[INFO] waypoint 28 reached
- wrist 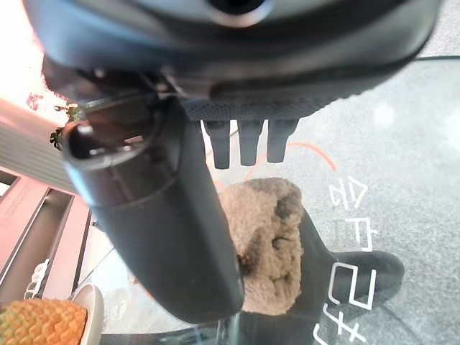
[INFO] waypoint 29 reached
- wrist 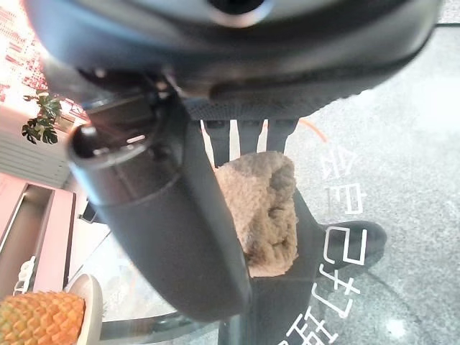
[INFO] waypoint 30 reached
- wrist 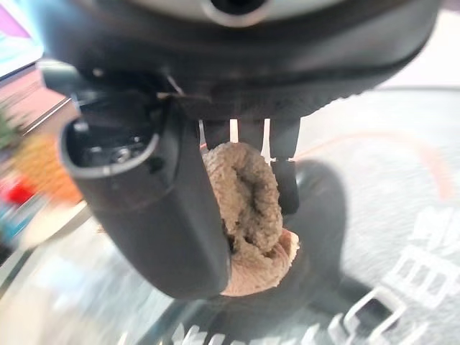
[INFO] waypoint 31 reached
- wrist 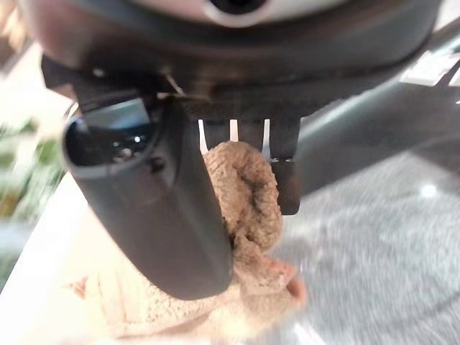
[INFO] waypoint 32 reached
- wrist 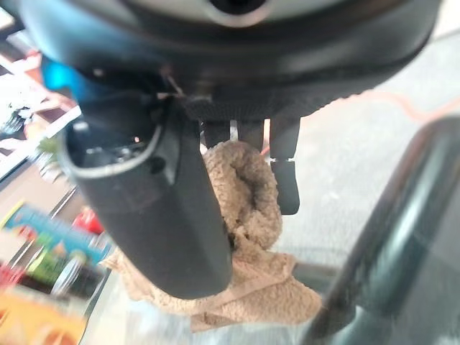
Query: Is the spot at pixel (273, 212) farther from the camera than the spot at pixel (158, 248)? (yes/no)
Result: Yes.
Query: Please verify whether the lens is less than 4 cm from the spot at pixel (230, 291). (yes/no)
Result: No.
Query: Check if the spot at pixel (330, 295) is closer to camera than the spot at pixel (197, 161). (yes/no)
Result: No.
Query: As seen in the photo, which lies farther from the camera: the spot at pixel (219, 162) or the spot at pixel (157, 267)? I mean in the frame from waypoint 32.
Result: The spot at pixel (219, 162).
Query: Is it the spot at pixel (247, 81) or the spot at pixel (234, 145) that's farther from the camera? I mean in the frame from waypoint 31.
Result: The spot at pixel (234, 145).
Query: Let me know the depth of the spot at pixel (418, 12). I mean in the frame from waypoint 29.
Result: 4.0 cm.
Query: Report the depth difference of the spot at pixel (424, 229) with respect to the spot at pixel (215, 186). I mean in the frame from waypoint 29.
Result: 4.3 cm.
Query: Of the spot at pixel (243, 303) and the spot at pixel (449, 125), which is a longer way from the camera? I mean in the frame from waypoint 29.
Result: The spot at pixel (449, 125).
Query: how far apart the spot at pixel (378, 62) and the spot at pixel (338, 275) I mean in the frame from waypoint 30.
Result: 11.4 cm.
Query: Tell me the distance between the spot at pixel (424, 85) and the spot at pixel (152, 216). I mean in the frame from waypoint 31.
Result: 18.4 cm.
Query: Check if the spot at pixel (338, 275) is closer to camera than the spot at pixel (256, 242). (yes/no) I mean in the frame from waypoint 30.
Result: No.
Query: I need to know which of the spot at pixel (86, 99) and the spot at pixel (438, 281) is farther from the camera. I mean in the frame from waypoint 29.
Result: The spot at pixel (438, 281).
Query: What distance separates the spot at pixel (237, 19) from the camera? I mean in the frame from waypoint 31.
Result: 4.1 cm.
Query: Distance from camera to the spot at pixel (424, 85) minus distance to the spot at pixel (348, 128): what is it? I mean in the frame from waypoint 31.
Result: -3.2 cm.
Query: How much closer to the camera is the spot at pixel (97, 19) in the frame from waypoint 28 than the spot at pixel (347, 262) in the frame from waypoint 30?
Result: 8.6 cm.
